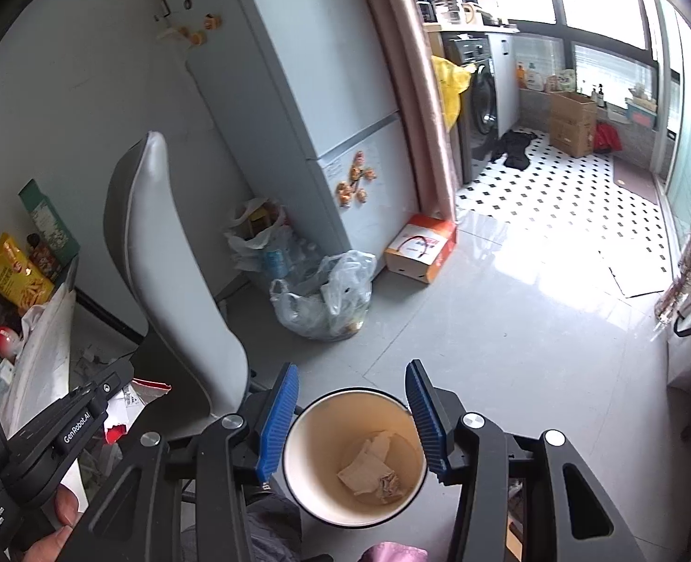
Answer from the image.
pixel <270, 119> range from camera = 0.75 meters.
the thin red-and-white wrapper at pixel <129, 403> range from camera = 0.15 meters.
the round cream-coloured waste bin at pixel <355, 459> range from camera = 0.57 meters.
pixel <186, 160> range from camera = 0.95 meters.
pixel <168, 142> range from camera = 0.86 meters.
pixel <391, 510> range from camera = 0.41 meters.
